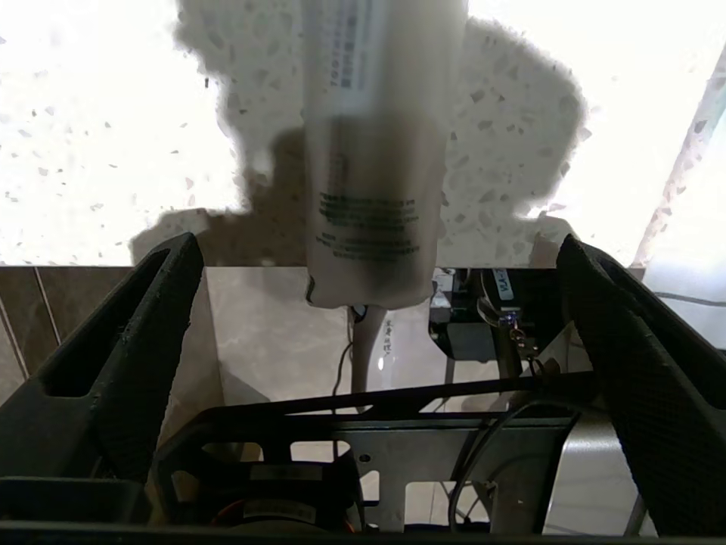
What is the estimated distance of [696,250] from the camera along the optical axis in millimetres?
139

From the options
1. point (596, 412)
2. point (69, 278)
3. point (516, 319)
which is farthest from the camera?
point (69, 278)

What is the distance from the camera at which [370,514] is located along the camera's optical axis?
0.30 m

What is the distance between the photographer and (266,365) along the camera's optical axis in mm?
1226

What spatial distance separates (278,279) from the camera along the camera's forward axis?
109.6cm

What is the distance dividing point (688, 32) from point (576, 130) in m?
0.03

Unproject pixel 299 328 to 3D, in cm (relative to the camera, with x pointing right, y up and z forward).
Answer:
(-15.2, -13.4, 116.9)

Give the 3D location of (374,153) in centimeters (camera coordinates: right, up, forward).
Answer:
(0.3, 2.7, 11.4)

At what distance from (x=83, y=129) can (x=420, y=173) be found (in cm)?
8.8

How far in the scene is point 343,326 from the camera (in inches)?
45.74

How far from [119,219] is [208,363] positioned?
108.1 centimetres

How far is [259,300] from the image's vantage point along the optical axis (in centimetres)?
112.4

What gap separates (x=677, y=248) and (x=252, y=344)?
1125 mm

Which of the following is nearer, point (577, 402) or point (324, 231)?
point (324, 231)

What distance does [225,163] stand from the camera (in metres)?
0.13

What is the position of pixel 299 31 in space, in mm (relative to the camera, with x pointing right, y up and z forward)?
(-15, 57, 118)

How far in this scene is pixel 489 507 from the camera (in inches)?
11.80

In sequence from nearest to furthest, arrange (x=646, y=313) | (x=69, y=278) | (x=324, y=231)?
(x=646, y=313) < (x=324, y=231) < (x=69, y=278)

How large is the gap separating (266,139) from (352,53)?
34 millimetres

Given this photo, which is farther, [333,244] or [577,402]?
[577,402]

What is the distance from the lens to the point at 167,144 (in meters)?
0.13

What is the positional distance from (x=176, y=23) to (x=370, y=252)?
7.2 centimetres

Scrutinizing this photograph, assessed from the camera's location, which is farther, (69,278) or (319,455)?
(69,278)
